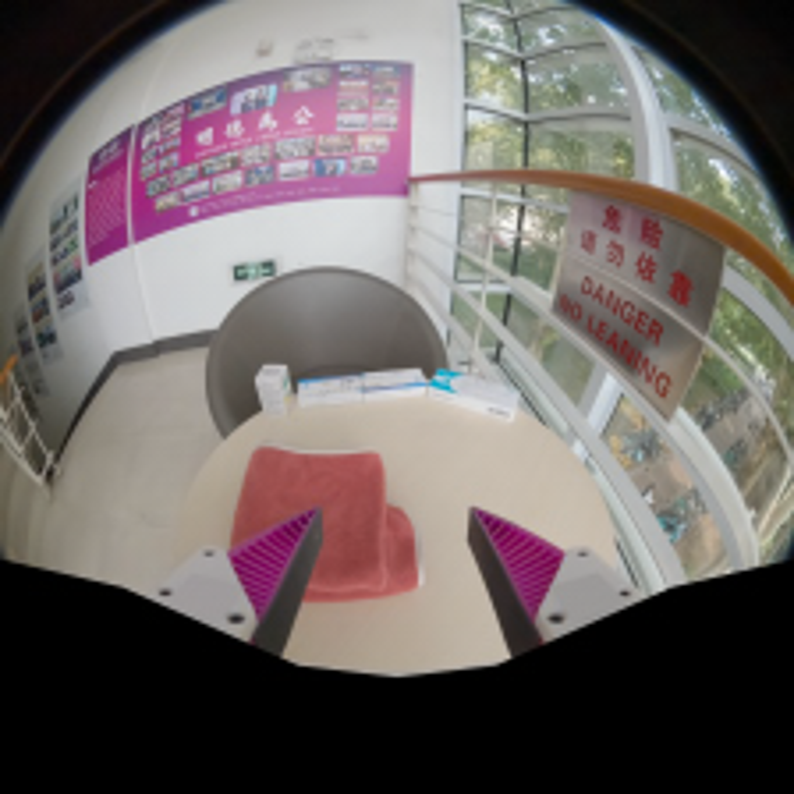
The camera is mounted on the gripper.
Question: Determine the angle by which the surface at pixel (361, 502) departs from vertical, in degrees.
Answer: 89

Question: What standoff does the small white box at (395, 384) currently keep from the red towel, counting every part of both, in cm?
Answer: 17

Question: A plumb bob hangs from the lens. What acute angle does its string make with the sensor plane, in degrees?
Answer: 38

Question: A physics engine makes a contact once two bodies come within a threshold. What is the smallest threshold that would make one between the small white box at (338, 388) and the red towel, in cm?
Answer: 15

